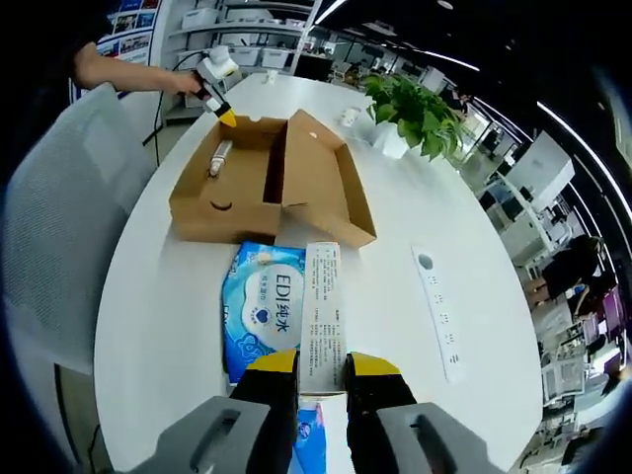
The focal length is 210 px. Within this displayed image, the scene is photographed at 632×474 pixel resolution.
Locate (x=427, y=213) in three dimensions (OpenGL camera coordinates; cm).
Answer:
(28.7, 11.3, -52.3)

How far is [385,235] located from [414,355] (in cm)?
23.9

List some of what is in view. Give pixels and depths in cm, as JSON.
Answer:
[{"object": "pack", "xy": [268, 306], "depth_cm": 23.3}, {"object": "open box", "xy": [262, 178], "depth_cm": 39.3}, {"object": "white power strip", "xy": [437, 311], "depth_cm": 35.2}]

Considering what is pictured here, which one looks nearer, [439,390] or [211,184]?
[439,390]

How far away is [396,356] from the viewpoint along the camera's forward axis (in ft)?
0.921

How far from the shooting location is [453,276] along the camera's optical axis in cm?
42.2

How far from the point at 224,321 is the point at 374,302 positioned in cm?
22.4

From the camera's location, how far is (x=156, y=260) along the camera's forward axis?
0.242 meters

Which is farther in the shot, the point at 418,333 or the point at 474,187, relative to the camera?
the point at 474,187

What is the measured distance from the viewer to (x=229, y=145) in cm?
38.7

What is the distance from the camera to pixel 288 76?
111.1 centimetres

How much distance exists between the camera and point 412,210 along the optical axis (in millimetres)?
503

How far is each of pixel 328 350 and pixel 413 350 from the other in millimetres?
255

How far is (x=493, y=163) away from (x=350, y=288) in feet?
19.607

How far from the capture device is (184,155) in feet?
1.224

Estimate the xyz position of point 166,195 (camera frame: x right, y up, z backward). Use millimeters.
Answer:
(-300, 114, -304)

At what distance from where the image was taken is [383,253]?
1.268ft
